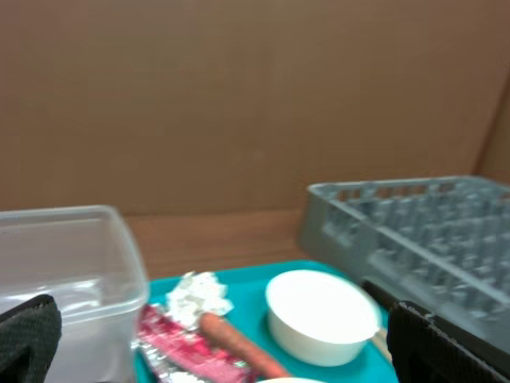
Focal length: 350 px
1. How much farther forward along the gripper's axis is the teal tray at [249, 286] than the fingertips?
298 mm.
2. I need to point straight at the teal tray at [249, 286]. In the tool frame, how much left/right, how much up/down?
33 mm right, 252 mm down.
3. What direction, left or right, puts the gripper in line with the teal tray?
Right.
